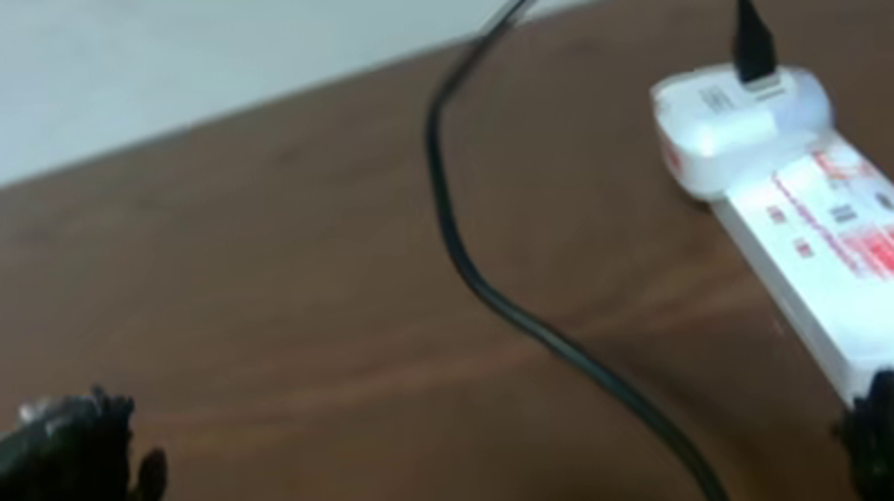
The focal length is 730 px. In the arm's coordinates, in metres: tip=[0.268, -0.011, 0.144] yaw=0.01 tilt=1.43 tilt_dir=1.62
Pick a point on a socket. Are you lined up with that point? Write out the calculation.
Socket: at (874, 243)
Where the gripper would land if lowered vertically: below the image
Error right in the image ≈ 0.120 m
Error up in the image ≈ 0.158 m
Image right, in the arm's axes = (cos(yaw), sin(yaw)) = (cos(0.01), sin(0.01)) = (1.000, 0.010)
Image up, in the arm's axes = (-sin(yaw), cos(yaw)) = (-0.010, 1.000)
Move = error right * image right + error up * image up = 0.120 * (1.000, 0.010) + 0.158 * (-0.010, 1.000) = (0.118, 0.159) m
New position = tip + move = (0.268, -0.011) + (0.118, 0.159) = (0.386, 0.148) m
Distance to move = sqrt(0.118^2 + 0.159^2) = 0.198 m
Lined up (within 0.02 m)? 0.198 >= 0.02, so no
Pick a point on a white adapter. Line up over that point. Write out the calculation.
White adapter: at (733, 135)
Where the gripper would land if lowered vertically: below the image
Error right in the image ≈ 0.084 m
Error up in the image ≈ 0.208 m
Image right, in the arm's axes = (cos(yaw), sin(yaw)) = (cos(0.01), sin(0.01)) = (1.000, 0.010)
Image up, in the arm's axes = (-sin(yaw), cos(yaw)) = (-0.010, 1.000)
Move = error right * image right + error up * image up = 0.084 * (1.000, 0.010) + 0.208 * (-0.010, 1.000) = (0.082, 0.209) m
New position = tip + move = (0.268, -0.011) + (0.082, 0.209) = (0.350, 0.198) m
Distance to move = sqrt(0.082^2 + 0.209^2) = 0.225 m
Lined up to begin with (within 0.02 m)? 0.225 >= 0.02, so no
